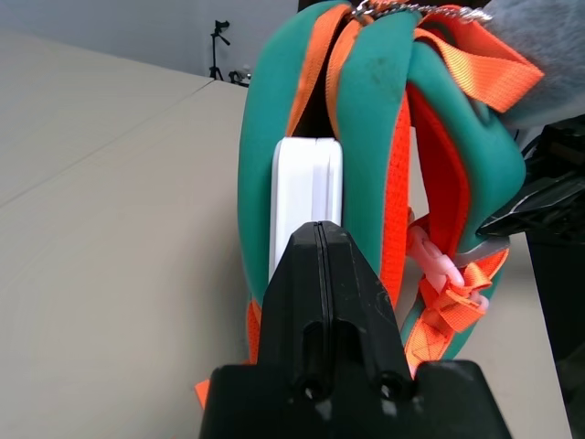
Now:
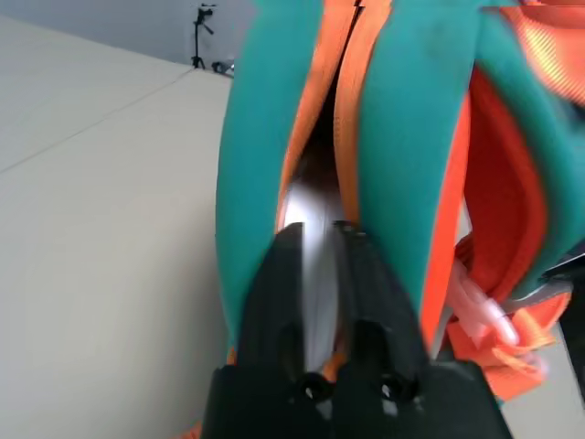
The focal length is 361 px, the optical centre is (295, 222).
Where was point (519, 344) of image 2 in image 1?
[464, 285]
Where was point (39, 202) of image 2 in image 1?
[87, 198]
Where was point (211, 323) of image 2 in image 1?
[232, 295]
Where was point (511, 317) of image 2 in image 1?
[464, 269]
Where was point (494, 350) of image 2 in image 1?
[448, 292]
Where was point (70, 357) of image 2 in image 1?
[120, 319]
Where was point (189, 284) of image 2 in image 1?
[214, 265]
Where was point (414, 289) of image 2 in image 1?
[374, 235]
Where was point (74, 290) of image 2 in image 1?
[119, 268]
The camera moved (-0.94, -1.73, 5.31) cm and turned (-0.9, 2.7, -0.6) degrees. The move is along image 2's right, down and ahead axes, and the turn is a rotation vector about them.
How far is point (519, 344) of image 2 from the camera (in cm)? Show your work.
Match in image 1: (464, 285)
Lens distortion: small
Corrected for the turn = (464, 285) rotated by (0.9, -2.7, 0.6) degrees = (443, 280)
Disparity in x = 443 - 519 = -76 px
Pixels from centre = 443 - 295 = 148 px
Depth = (focal length × move right - pixels from centre × move ahead) / disparity = (361 × (-0.94) - 148 × 5.31) / (-76) = (-339.34 - 785.88) / (-76) = -1125.22 / (-76) = 14.8 cm
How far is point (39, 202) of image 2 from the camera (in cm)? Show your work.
Match in image 1: (87, 198)
Lens distortion: small
Corrected for the turn = (87, 198) rotated by (0.9, -2.7, 0.6) degrees = (64, 189)
Disparity in x = 64 - 39 = 25 px
Pixels from centre = 64 - 295 = -231 px
Depth = (focal length × move right - pixels from centre × move ahead) / disparity = (361 × (-0.94) - (-231) × 5.31) / 25 = (-339.34 - (-1226.61)) / 25 = 887.27 / 25 = 35.5 cm
